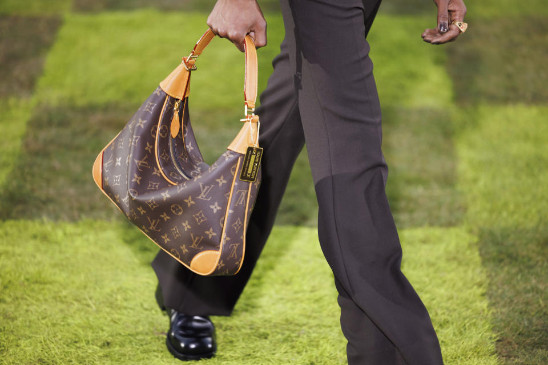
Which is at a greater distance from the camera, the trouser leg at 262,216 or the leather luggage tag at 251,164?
Out of the trouser leg at 262,216 and the leather luggage tag at 251,164, the one further from the camera is the trouser leg.
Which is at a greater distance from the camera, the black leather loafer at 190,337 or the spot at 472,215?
Out of the black leather loafer at 190,337 and the spot at 472,215, the one further from the camera is the spot at 472,215.
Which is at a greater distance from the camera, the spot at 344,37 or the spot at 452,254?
Out of the spot at 344,37 and the spot at 452,254, the one further from the camera is the spot at 452,254.
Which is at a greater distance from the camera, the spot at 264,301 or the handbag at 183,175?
Out of the spot at 264,301 and the handbag at 183,175, the one further from the camera is the spot at 264,301.
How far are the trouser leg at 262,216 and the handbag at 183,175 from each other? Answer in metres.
The trouser leg at 262,216 and the handbag at 183,175 sit about 0.23 m from each other.
